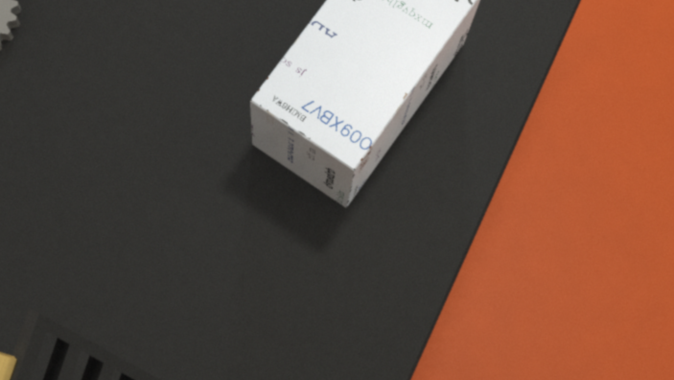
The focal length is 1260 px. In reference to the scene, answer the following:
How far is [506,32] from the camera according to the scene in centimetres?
76.1

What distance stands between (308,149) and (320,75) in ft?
0.130

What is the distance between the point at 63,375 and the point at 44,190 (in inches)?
16.64

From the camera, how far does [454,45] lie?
72.0 cm

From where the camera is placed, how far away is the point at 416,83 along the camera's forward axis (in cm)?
66.9

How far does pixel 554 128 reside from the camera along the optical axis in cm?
139.2

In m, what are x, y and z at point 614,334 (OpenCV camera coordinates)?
(0.293, 0.152, 1.333)

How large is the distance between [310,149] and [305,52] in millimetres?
51

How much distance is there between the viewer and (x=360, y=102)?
664 mm

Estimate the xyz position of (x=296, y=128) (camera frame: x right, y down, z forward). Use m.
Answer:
(-0.021, -0.032, 0.658)

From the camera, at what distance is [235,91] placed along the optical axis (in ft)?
2.436

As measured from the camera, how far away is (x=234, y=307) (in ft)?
2.322

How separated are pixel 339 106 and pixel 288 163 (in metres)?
0.071

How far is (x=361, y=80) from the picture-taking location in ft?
2.190

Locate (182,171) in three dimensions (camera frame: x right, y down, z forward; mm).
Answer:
(-89, -11, 728)

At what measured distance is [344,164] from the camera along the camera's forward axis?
0.655 meters
